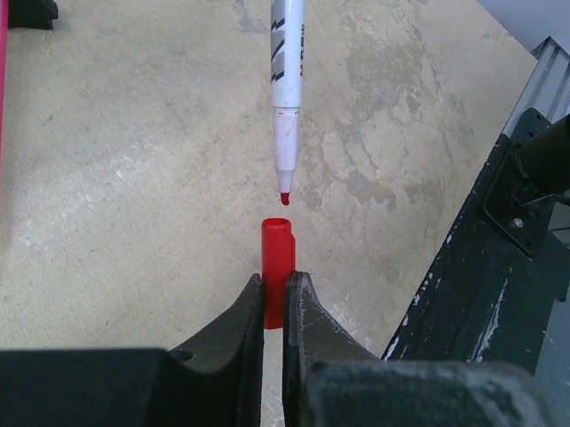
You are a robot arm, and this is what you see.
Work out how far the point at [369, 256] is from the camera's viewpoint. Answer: The z-distance from the camera to the point at [369, 256] is 28.0 centimeters.
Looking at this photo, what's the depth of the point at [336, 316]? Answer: Relative to the camera, the point at [336, 316] sits at a depth of 25.2 centimeters.
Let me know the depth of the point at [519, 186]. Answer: From the lens, the point at [519, 186] is about 35.8 centimeters away.
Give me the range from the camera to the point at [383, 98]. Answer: The estimated depth of the point at [383, 98] from the camera is 35.7 centimeters.
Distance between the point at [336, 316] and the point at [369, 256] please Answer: The point at [336, 316] and the point at [369, 256] sit about 5.4 centimeters from each other.
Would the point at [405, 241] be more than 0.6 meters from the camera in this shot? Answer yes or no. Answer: no
